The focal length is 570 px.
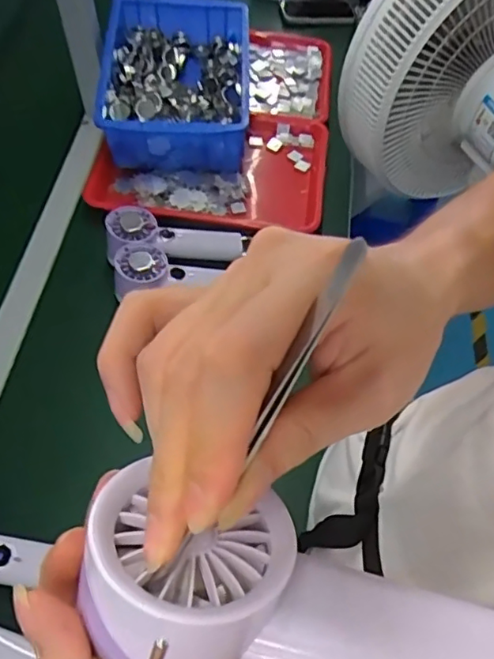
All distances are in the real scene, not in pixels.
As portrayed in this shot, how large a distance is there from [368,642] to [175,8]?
3.301 ft

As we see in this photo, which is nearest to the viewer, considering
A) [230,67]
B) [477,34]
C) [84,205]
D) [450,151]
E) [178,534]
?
[178,534]

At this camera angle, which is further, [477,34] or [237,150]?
[237,150]

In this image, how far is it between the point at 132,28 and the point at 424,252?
87.9cm

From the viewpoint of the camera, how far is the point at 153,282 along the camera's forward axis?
28.15 inches

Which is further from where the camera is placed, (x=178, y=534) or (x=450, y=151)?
(x=450, y=151)

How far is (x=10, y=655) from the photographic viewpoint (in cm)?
49.4

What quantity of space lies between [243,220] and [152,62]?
0.30 metres

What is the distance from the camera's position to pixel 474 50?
0.60m

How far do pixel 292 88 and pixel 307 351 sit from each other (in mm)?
990

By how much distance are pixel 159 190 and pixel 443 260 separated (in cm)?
67.0

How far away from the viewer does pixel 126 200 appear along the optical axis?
84.0 centimetres

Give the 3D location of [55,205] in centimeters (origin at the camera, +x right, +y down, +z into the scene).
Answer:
(-29.7, -19.1, 94.2)

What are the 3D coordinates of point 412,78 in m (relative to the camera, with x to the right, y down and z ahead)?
(0.172, -0.258, 0.598)

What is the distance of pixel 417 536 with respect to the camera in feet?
1.02

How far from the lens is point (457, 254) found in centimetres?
24.6

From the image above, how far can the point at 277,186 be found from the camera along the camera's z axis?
2.994 ft

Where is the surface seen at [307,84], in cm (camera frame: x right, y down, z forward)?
(10.8, -42.4, 102.6)

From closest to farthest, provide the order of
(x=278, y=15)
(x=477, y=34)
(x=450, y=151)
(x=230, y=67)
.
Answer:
(x=477, y=34), (x=450, y=151), (x=230, y=67), (x=278, y=15)

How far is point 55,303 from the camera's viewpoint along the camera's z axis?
0.78 meters

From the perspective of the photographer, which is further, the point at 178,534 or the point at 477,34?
the point at 477,34

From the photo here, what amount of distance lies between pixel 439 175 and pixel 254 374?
0.70m

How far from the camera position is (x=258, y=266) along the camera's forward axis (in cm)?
16.7
